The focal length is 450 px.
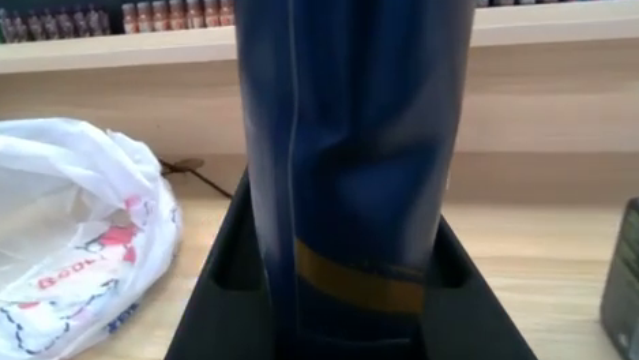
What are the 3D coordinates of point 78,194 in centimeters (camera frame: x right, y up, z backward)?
(-28.7, -1.7, -51.2)

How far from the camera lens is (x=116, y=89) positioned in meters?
0.625

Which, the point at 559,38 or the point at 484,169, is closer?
the point at 559,38

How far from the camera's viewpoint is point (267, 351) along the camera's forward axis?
0.067 m

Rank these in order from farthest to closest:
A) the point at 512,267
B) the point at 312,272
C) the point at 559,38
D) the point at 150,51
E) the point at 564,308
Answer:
the point at 150,51, the point at 559,38, the point at 512,267, the point at 564,308, the point at 312,272

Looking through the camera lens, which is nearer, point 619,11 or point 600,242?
point 600,242

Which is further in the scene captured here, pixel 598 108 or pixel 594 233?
pixel 598 108

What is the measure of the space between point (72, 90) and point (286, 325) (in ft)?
2.242

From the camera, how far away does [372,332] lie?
69 millimetres

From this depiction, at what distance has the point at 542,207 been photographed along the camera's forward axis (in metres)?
0.467

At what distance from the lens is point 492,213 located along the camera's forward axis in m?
0.464

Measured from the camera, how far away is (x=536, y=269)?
1.259 feet

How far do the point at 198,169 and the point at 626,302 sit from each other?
0.490 metres

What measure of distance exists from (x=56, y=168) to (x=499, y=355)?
1.662 feet

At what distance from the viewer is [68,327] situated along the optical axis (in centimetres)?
30.7

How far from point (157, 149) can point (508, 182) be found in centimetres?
48.7

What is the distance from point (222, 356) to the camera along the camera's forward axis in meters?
0.066

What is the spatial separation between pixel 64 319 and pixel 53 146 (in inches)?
8.85

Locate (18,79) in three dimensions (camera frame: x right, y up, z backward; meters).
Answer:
(-0.445, 0.148, -0.626)

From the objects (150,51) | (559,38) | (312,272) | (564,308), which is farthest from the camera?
(150,51)

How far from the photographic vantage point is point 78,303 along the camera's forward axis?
1.064ft

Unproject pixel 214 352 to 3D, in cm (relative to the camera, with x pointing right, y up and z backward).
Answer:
(-1.6, -2.6, -6.6)

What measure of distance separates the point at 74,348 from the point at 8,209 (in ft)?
0.866
